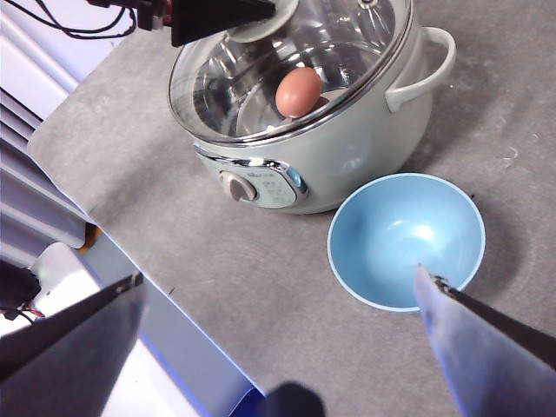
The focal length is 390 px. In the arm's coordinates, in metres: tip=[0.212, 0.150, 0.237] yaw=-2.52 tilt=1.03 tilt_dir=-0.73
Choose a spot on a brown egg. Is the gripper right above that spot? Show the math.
Brown egg: pixel (298, 93)
Where the gripper would land: (382, 401)
Gap right in the image ≈ -0.032 m
Gap up in the image ≈ 0.273 m
Image right, in the arm's axes = (cos(yaw), sin(yaw)) = (cos(-2.52), sin(-2.52)) = (-0.813, -0.582)
Image up, in the arm's axes = (-sin(yaw), cos(yaw)) = (0.582, -0.813)
Move = gap right * image right + gap up * image up = -0.032 * (-0.813, -0.582) + 0.273 * (0.582, -0.813) = (0.185, -0.203) m
New position = tip + move = (0.212, 0.150) + (0.185, -0.203) = (0.397, -0.053) m
Distance to move = sqrt(0.185^2 + (-0.203)^2) = 0.275 m
Lined up (within 0.02 m)? 0.275 >= 0.02, so no
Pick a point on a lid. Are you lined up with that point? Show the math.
Lid: pixel (228, 73)
Where the gripper would land: (382, 401)
Gap right in the image ≈ -0.113 m
Gap up in the image ≈ 0.335 m
Image right, in the arm's axes = (cos(yaw), sin(yaw)) = (cos(-2.52), sin(-2.52)) = (-0.813, -0.582)
Image up, in the arm's axes = (-sin(yaw), cos(yaw)) = (0.582, -0.813)
Move = gap right * image right + gap up * image up = -0.113 * (-0.813, -0.582) + 0.335 * (0.582, -0.813) = (0.287, -0.207) m
New position = tip + move = (0.212, 0.150) + (0.287, -0.207) = (0.499, -0.057) m
Distance to move = sqrt(0.287^2 + (-0.207)^2) = 0.354 m
Lined up (within 0.02 m)? 0.354 >= 0.02, so no
